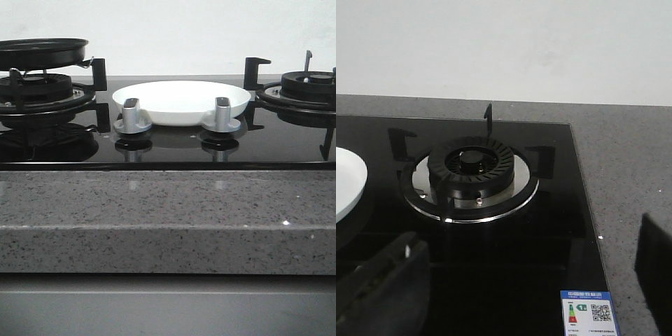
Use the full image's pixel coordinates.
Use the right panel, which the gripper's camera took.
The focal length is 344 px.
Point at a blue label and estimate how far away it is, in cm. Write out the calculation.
Position in the image: (589, 311)
Edges: (562, 313), (614, 313)
Span in the image = 614 - 562 = 52 px
Actual span ≈ 4.5 cm
Depth = focal length · actual span / span in the image = 344 · 4.5 / 52 = 29.8 cm
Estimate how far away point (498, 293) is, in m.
0.316
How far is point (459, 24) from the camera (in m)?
0.617
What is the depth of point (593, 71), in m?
0.668
